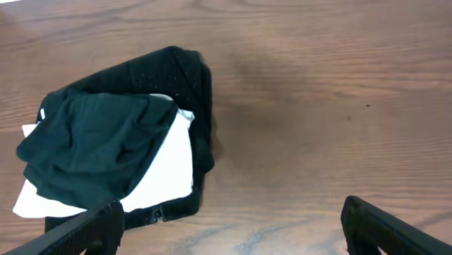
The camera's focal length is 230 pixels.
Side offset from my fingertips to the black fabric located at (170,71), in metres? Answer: left: 0.089 metres
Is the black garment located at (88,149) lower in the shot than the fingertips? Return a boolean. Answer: false
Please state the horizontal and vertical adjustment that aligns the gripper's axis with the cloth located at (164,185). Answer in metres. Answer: left: 0.076 metres, then down: 0.111 metres
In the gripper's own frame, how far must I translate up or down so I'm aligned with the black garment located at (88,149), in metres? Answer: down: 0.056 metres
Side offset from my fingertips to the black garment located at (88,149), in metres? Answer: left: 0.148 metres
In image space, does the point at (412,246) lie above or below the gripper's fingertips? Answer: below
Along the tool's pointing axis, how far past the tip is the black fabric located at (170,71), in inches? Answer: 11.3 inches
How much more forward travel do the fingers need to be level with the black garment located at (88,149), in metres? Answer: 0.137 metres
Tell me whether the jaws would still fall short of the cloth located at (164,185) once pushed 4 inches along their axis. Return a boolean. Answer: true
